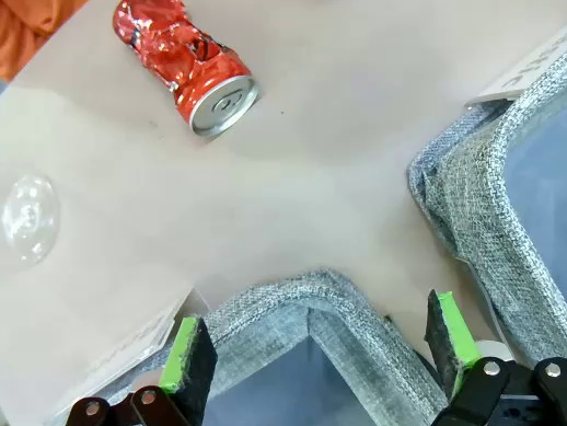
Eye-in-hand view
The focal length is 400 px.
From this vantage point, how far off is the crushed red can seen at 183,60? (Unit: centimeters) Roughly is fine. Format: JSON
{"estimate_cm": 24}
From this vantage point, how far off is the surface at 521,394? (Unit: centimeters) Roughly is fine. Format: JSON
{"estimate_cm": 8}
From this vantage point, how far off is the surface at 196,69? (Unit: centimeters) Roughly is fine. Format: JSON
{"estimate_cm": 23}
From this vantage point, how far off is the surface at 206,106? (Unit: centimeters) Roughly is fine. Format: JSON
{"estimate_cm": 23}
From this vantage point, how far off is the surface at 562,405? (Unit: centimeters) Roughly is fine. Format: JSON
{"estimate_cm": 7}
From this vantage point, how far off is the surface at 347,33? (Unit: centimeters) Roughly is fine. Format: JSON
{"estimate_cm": 26}
